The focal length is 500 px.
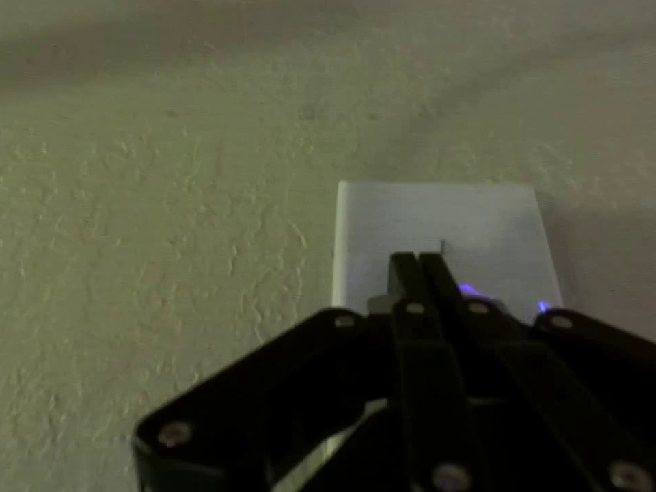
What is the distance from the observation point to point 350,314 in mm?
122

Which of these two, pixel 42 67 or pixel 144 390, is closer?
pixel 144 390

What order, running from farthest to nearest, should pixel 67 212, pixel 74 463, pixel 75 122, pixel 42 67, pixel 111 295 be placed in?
pixel 42 67
pixel 75 122
pixel 67 212
pixel 111 295
pixel 74 463

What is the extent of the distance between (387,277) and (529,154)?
3.49 inches

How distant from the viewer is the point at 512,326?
0.396ft

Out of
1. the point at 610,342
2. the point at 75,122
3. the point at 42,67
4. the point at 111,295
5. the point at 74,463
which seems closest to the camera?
the point at 610,342

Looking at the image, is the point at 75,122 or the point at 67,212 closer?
the point at 67,212

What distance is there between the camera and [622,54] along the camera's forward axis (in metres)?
0.25

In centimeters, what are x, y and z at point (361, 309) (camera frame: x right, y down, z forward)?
(1.2, 2.3, 18.1)

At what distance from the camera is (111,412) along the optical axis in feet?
0.54

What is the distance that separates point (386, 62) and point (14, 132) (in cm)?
18.0

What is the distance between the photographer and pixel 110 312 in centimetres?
18.1

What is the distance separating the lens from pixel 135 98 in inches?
9.55

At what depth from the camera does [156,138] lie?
22.8 centimetres

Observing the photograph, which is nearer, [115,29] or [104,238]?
[104,238]

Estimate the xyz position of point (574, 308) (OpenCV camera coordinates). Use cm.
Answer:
(8.9, 2.3, 18.1)

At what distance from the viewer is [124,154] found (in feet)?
0.73

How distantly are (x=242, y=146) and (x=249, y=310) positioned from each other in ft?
0.27

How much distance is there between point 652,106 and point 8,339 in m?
0.28

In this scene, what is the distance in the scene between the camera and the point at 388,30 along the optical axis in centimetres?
26.8

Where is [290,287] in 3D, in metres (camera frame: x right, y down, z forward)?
(-0.014, 0.015, 0.186)

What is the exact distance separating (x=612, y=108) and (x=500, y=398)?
0.19 metres
